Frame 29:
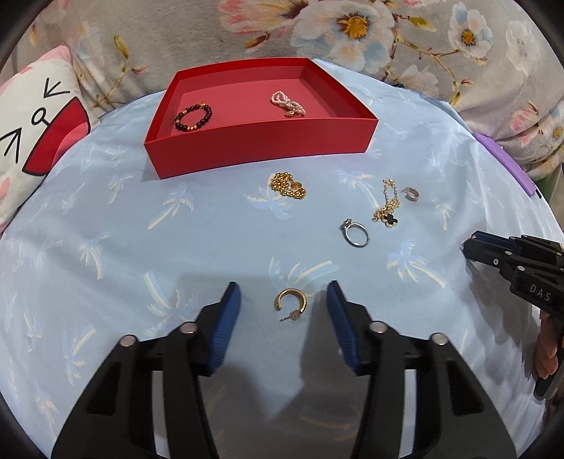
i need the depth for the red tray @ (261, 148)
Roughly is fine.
20 cm
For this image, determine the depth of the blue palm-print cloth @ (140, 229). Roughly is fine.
15 cm
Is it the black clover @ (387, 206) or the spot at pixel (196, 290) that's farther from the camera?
The black clover @ (387, 206)
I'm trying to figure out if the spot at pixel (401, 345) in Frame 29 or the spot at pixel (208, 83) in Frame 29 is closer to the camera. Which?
The spot at pixel (401, 345) in Frame 29
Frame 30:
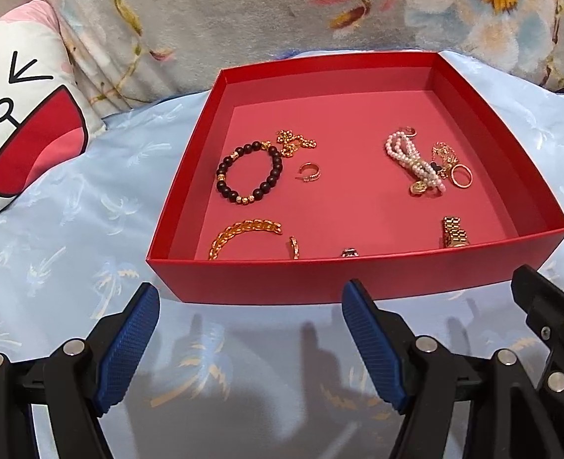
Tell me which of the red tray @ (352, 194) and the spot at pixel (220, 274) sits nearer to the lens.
The spot at pixel (220, 274)
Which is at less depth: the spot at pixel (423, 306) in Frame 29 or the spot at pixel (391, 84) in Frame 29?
The spot at pixel (423, 306) in Frame 29
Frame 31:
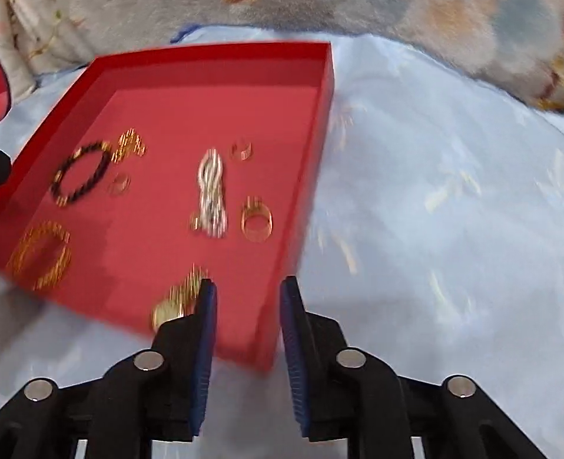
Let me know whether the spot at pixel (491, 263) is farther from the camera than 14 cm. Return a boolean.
True
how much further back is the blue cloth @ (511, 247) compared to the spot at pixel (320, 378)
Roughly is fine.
12 cm
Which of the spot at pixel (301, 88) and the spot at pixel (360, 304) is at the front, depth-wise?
The spot at pixel (360, 304)
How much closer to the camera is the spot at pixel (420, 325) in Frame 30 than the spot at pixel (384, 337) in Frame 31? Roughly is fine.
4 cm
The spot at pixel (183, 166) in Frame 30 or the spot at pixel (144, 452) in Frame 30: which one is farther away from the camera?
The spot at pixel (183, 166) in Frame 30
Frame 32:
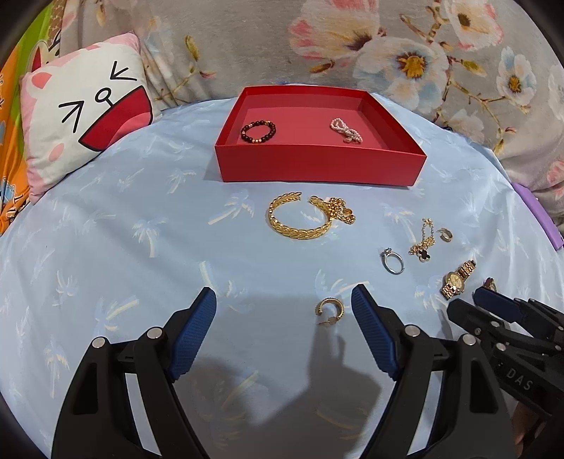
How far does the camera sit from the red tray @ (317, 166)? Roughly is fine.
22 cm
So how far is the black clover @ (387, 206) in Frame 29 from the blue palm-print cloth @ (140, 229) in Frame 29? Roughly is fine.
22 cm
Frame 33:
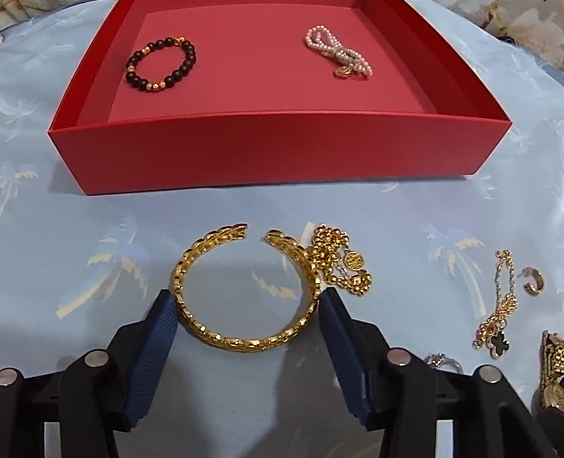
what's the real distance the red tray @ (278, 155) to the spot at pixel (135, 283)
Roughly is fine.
9 cm
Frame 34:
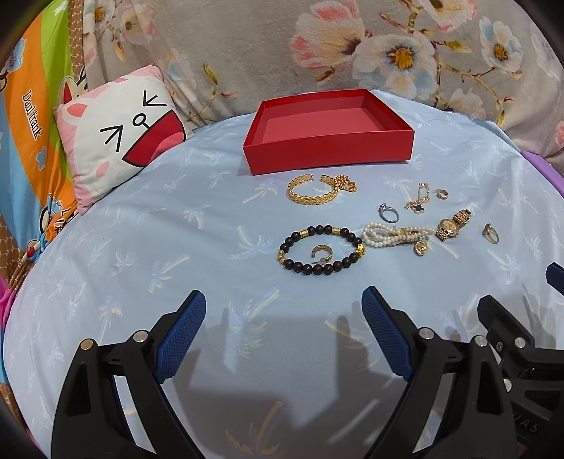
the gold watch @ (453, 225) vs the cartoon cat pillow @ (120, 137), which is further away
The cartoon cat pillow
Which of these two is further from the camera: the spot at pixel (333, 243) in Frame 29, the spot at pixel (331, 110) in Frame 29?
The spot at pixel (331, 110) in Frame 29
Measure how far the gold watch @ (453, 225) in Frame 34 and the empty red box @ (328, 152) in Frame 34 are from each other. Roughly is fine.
18 cm
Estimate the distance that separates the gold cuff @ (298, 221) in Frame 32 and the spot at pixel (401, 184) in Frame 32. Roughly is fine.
15 cm
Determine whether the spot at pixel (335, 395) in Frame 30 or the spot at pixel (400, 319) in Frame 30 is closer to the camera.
The spot at pixel (400, 319) in Frame 30
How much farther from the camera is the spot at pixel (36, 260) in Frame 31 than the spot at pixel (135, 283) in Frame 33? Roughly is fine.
12 cm
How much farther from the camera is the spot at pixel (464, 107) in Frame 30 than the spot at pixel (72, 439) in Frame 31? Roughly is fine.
17 cm
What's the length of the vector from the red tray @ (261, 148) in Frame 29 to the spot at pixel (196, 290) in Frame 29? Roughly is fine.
14 cm
